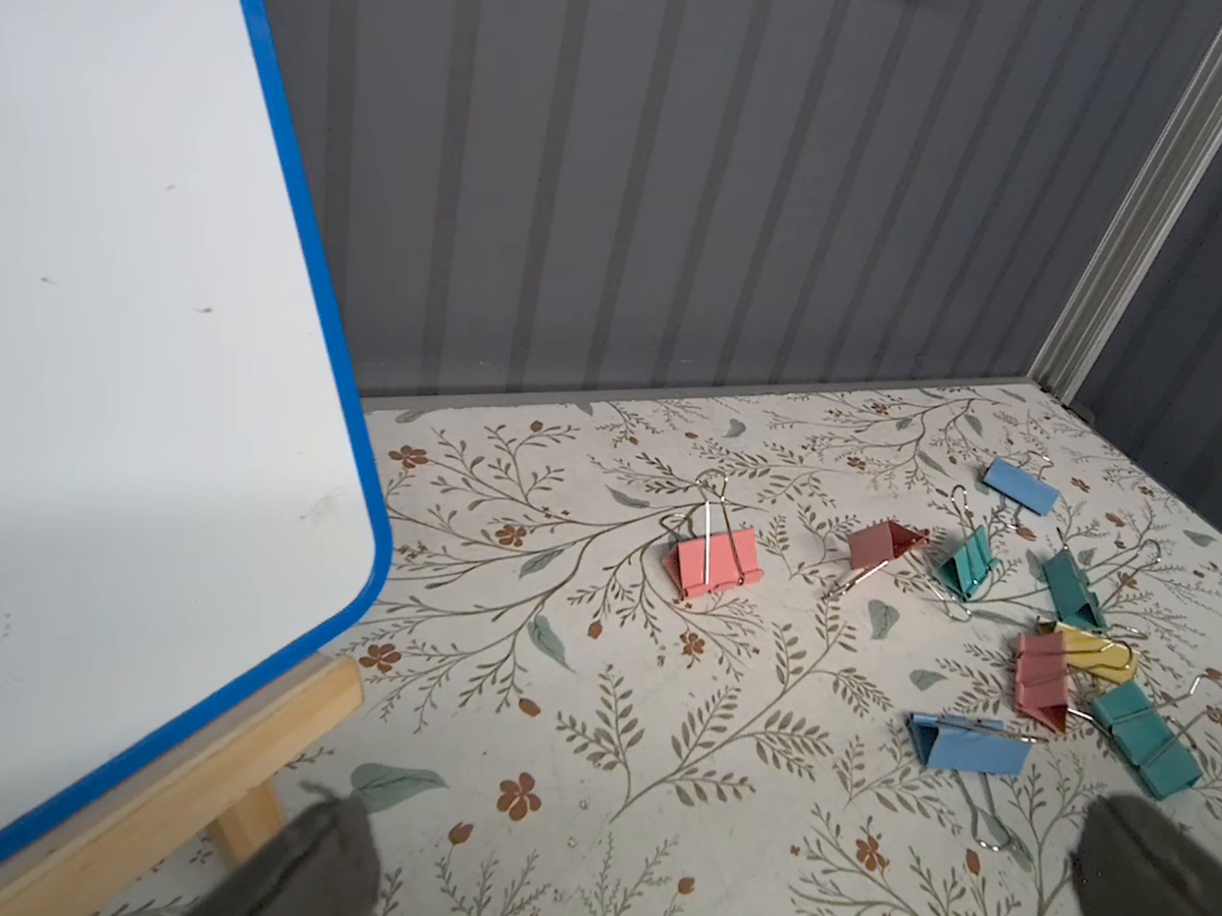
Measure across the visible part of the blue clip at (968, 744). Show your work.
True span ≈ 5.3 cm
Edge pixels: (912, 738), (1029, 751)
Apparent span = √((1029 − 912)² + (751 − 738)²) = 118 px
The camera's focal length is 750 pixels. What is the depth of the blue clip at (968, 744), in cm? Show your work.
Distance = focal length × true span ÷ apparent span = 750 × 5.3 ÷ 118 = 33.7 cm
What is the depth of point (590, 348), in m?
0.532
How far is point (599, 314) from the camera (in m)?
0.519
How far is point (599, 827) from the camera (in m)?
0.281
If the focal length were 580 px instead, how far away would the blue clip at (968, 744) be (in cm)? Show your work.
Distance = focal length × true span ÷ apparent span = 580 × 5.3 ÷ 118 = 26.1 cm
